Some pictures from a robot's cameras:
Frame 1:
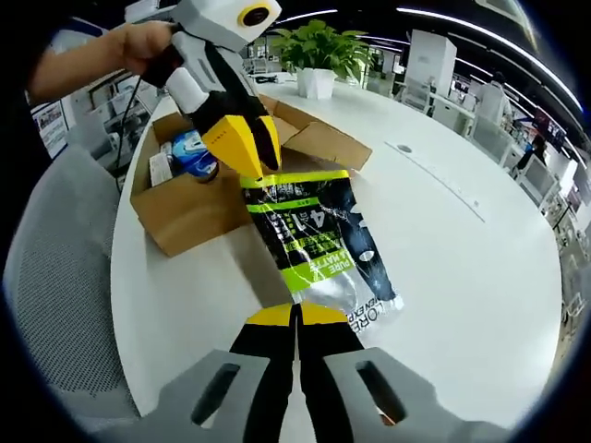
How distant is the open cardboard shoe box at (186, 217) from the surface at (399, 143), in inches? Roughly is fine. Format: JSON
{"result_in": 19}
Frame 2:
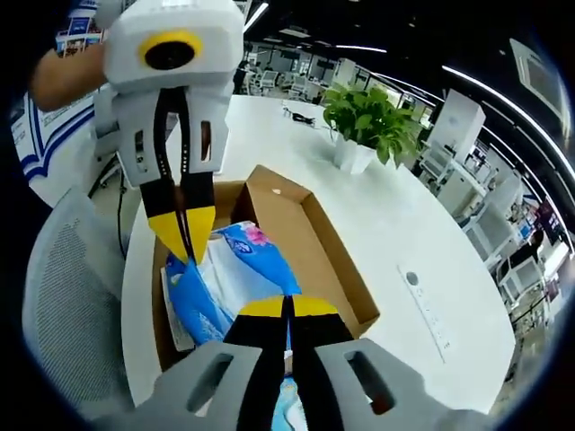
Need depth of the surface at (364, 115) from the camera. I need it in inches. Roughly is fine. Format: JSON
{"result_in": 18}
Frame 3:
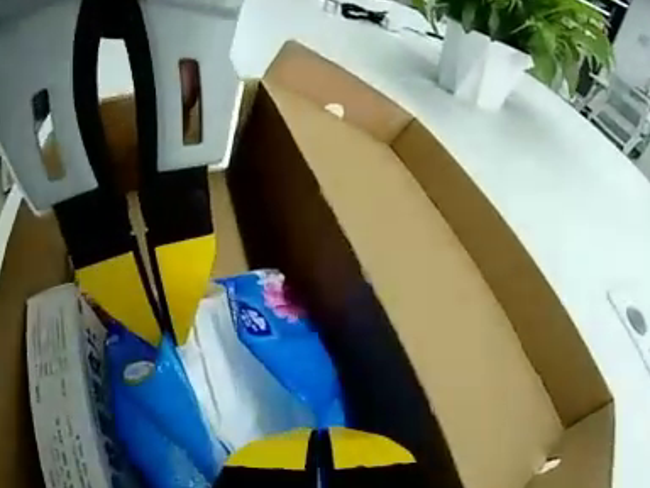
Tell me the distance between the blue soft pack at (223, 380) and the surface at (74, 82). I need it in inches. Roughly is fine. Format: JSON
{"result_in": 5}
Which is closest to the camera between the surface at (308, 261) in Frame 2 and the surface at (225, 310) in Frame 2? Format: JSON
{"result": "surface at (225, 310) in Frame 2"}
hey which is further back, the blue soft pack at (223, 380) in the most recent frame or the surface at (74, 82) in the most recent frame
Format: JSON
{"result": "blue soft pack at (223, 380) in the most recent frame"}
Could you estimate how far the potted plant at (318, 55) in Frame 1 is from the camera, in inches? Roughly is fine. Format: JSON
{"result_in": 19}
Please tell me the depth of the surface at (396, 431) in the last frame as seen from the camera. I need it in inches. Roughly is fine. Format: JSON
{"result_in": 5}
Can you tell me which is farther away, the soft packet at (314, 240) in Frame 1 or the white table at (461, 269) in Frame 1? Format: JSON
{"result": "white table"}
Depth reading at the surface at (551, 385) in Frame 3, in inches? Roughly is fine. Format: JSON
{"result_in": 8}
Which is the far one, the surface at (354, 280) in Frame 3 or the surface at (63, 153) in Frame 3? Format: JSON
{"result": "surface at (354, 280) in Frame 3"}
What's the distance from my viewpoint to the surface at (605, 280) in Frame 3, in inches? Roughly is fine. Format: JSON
{"result_in": 12}
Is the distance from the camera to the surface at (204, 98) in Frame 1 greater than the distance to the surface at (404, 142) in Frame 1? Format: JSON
{"result": false}
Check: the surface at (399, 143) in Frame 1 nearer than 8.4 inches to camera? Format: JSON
{"result": false}
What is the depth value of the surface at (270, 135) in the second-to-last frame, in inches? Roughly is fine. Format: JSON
{"result_in": 30}
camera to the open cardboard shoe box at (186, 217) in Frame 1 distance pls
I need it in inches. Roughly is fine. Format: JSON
{"result_in": 7}
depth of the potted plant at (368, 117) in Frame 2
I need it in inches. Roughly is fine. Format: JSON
{"result_in": 18}
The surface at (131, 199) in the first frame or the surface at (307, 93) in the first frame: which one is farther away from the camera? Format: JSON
{"result": "surface at (307, 93) in the first frame"}
